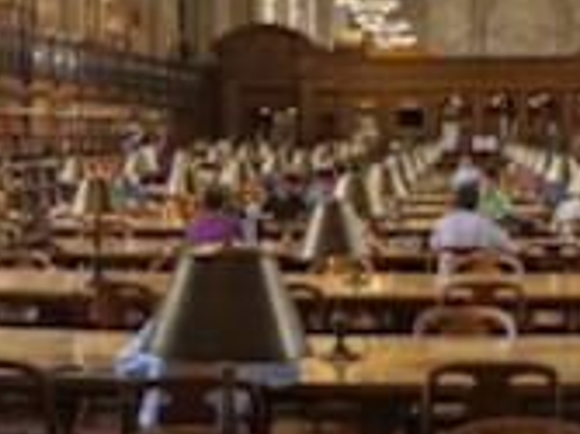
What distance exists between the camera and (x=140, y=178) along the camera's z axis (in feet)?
61.8

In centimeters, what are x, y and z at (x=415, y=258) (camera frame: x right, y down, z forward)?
(76, 24, 1150)

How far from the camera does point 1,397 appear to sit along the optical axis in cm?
736

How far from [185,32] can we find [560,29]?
1041 inches

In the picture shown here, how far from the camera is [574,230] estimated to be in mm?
13128

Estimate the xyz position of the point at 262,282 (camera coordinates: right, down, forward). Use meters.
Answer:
(-0.03, 0.11, 3.53)

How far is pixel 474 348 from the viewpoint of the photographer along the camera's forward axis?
676cm

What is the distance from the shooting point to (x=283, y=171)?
21.6m

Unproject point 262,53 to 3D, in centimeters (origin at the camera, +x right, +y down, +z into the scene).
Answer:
(-38, -294, 3586)

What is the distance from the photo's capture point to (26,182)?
23326mm

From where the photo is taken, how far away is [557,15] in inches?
2394

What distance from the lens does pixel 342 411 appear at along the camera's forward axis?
263 inches

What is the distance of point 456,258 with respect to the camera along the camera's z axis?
10.5 metres
